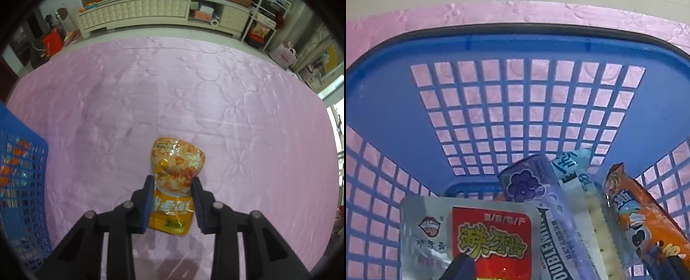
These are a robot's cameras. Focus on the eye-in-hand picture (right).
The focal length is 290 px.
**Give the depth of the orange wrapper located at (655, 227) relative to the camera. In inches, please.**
4.5in

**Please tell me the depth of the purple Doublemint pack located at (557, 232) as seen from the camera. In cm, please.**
12.7cm

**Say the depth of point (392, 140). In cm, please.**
14.1cm

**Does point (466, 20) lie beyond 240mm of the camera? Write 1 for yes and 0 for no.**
1

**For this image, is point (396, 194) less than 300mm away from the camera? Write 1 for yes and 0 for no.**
1

